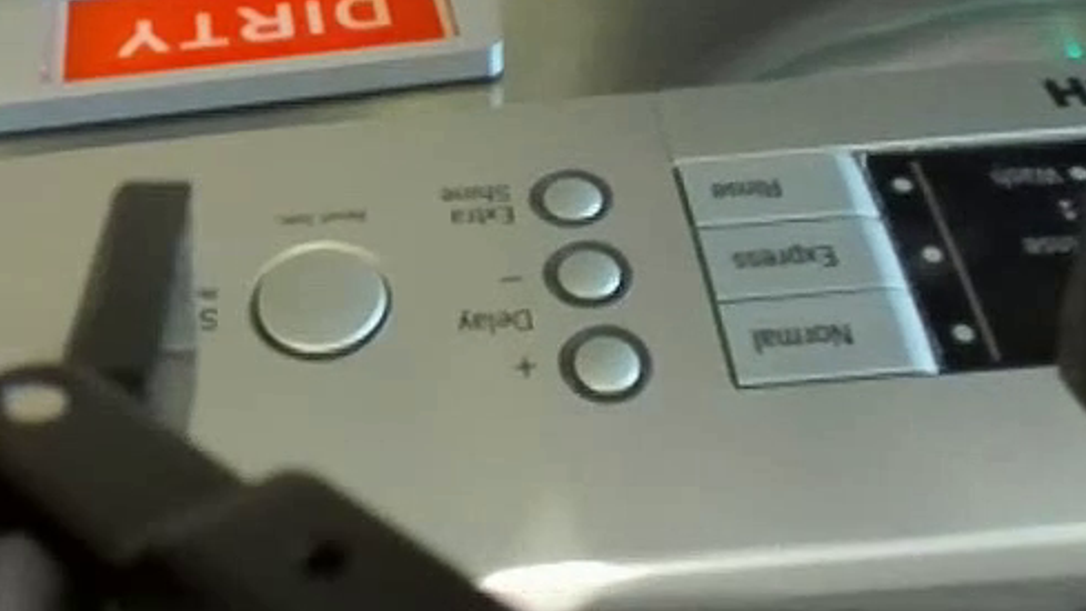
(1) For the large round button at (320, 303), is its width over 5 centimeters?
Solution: No.
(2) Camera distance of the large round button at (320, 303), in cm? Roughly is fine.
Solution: Approximately 25 centimeters.
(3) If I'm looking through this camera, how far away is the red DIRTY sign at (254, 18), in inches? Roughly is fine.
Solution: Approximately 13 inches.
